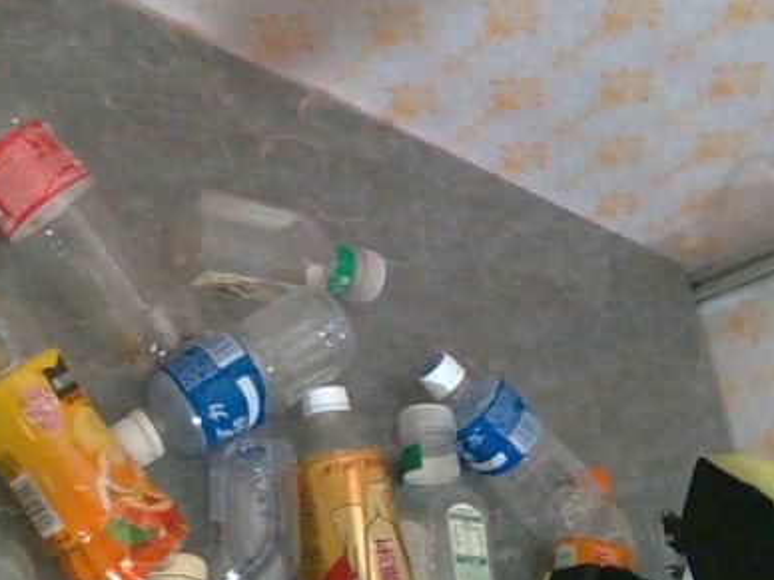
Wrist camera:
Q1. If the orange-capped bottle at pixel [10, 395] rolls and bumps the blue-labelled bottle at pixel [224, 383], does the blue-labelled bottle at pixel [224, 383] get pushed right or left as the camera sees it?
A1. right

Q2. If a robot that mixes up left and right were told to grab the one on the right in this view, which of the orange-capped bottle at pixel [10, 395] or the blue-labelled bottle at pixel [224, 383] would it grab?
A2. the orange-capped bottle

